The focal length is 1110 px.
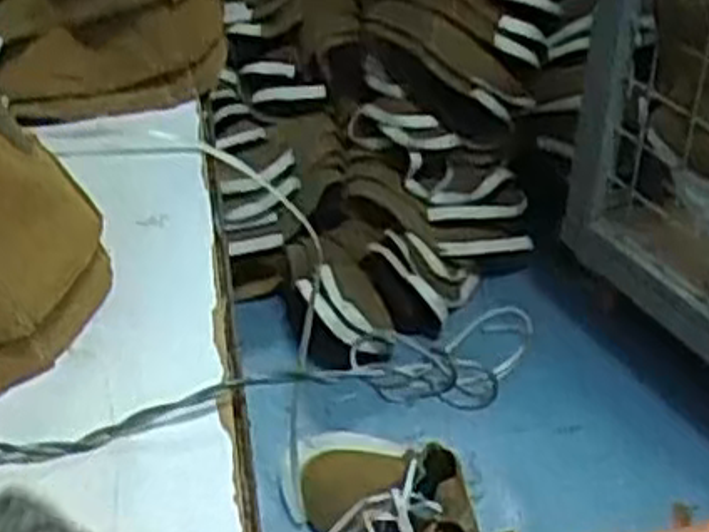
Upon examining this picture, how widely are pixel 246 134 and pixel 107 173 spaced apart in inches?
48.47

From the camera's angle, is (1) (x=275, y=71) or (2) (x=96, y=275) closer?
(2) (x=96, y=275)

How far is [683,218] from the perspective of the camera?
1.435 metres

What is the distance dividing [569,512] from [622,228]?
40.9 centimetres

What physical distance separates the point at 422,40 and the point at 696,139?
517 millimetres

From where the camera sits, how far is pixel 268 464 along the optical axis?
4.864 feet

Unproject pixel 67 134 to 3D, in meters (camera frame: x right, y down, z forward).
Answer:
(-0.171, -0.078, 0.658)

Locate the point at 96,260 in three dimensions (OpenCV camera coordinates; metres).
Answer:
(-0.123, -0.003, 0.522)

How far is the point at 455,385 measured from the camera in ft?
5.375

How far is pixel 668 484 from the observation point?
4.970 ft

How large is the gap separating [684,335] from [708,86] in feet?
1.178

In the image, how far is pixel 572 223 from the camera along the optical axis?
5.848 ft

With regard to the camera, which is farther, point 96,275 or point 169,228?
point 169,228

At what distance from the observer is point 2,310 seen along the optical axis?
0.472 metres

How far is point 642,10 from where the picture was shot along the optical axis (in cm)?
145.9

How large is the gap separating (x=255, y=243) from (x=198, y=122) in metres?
1.129

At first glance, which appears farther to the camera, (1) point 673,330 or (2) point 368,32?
(2) point 368,32

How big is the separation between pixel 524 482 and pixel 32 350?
1.156 meters

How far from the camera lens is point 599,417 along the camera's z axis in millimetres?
1557

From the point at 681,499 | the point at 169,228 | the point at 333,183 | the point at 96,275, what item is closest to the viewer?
the point at 96,275

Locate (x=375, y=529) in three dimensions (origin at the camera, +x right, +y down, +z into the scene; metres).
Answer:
(0.023, 0.303, 1.277)

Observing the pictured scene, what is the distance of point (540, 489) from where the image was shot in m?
1.549

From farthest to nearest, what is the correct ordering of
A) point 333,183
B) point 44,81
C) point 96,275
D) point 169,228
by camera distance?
point 333,183 → point 44,81 → point 169,228 → point 96,275
